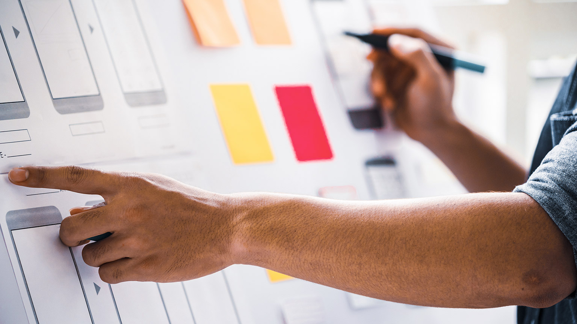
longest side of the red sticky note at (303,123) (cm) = 7.2
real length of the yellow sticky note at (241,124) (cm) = 7.2
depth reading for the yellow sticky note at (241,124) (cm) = 46.8
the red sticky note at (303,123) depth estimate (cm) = 50.7
